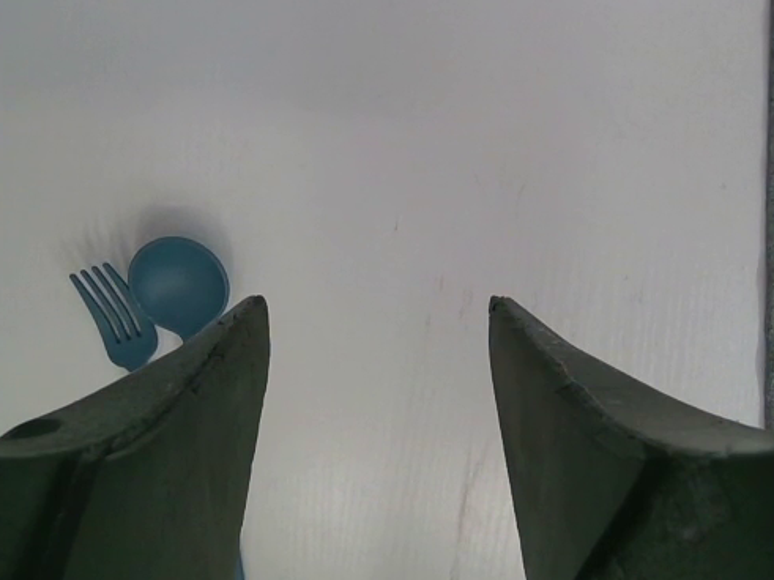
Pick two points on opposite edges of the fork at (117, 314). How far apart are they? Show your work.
True size: about 2.0 cm
Edge pixels: (96, 325), (137, 305)
Size in the image = sqrt((137 - 96)^2 + (325 - 305)^2) = 46 px
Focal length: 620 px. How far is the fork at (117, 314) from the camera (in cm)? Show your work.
Depth = focal length * true size / size in the image = 620 * 2.0 / 46 = 27.0 cm
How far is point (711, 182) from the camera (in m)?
0.276
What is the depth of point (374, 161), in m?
0.272
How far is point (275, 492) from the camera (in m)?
0.280
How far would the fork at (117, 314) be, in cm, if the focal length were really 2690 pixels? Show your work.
Depth = focal length * true size / size in the image = 2690 * 2.0 / 46 = 117.0 cm
